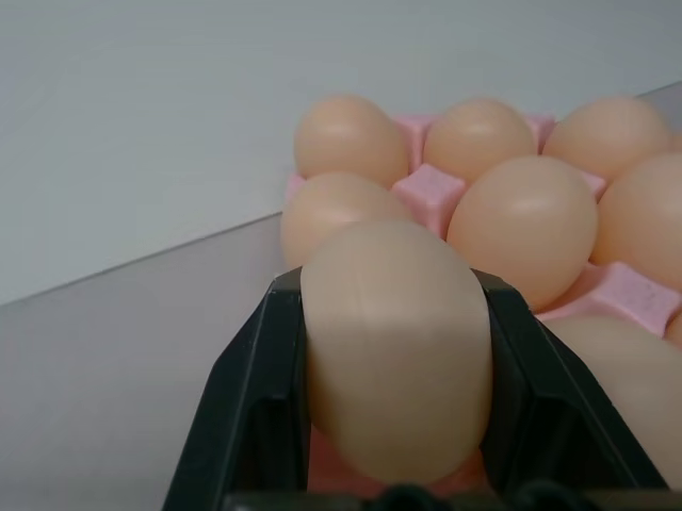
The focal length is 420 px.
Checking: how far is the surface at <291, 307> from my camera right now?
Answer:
7.3 cm
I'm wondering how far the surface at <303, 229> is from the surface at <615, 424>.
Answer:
8.0 cm
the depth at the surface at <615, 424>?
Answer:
6.1 cm
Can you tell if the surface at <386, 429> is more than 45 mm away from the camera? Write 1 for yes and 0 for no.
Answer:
1
